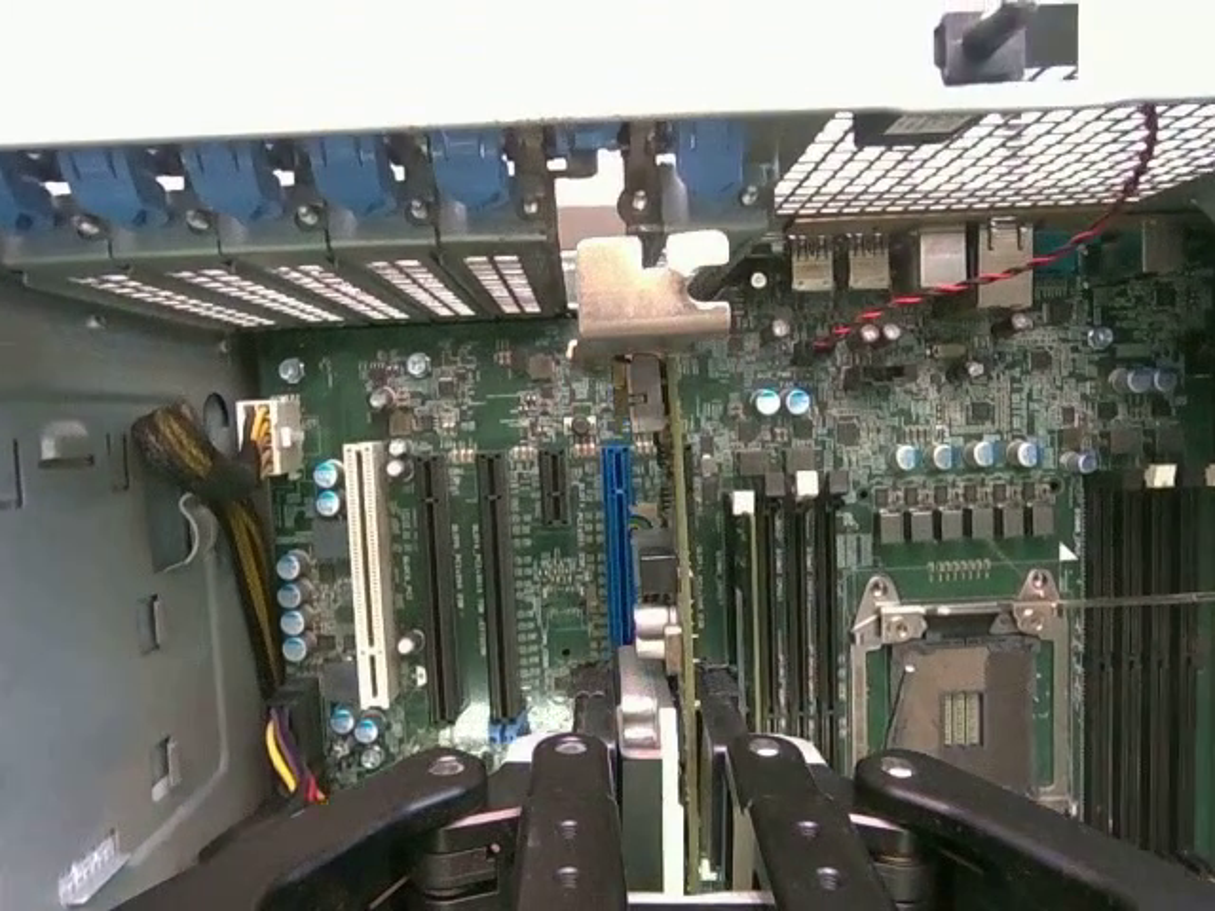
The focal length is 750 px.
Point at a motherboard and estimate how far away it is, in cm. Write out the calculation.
Location: (887, 465)
Opposite edges: (276, 539), (1088, 521)
Span in the image = √((1088 - 276)² + (539 - 521)²) = 812 px
Physical span ≈ 27.6 cm
Distance = focal length × physical span / span in the image = 750 × 27.6 / 812 = 25.5 cm
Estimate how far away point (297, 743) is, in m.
0.224
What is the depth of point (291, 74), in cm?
9.5
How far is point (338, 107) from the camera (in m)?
0.095
